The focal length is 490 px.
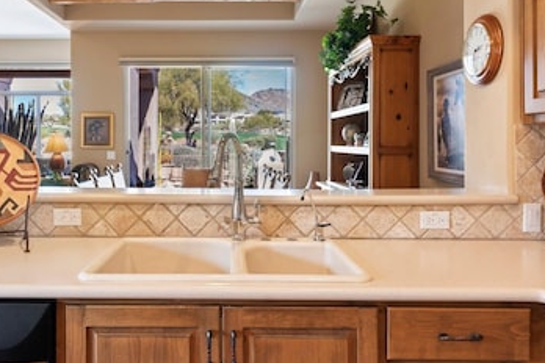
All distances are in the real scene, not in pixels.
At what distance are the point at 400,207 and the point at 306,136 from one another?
417 centimetres

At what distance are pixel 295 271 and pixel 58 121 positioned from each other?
622 cm

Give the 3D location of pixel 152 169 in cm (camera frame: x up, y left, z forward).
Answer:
(15, 149, 598)

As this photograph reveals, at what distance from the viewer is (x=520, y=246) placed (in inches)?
70.6

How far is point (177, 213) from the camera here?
1808 mm

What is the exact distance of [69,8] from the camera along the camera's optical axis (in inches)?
202

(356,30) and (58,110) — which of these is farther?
(58,110)

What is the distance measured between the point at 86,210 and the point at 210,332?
31.5 inches

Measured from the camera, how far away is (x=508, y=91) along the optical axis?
1.84 m

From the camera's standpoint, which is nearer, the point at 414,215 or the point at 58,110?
the point at 414,215

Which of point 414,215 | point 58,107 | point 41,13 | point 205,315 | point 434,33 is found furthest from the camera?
point 58,107

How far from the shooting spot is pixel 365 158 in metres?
3.93

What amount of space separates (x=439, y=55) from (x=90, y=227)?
2246 mm

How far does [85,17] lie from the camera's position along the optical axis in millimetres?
5174

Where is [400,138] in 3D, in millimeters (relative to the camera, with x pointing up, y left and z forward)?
(292, -819, 3320)

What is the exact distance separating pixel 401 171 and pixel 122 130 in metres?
3.71

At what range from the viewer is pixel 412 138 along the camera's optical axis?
11.0 feet

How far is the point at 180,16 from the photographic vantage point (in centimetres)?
517

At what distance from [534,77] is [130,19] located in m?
4.50

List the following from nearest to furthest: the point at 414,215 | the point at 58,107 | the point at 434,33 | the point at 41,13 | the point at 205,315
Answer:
the point at 205,315 < the point at 414,215 < the point at 434,33 < the point at 41,13 < the point at 58,107

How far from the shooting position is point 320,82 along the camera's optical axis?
19.5ft

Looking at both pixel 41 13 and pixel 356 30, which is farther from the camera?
pixel 41 13

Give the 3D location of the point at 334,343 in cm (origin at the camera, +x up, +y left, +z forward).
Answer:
(-40, -15, 129)
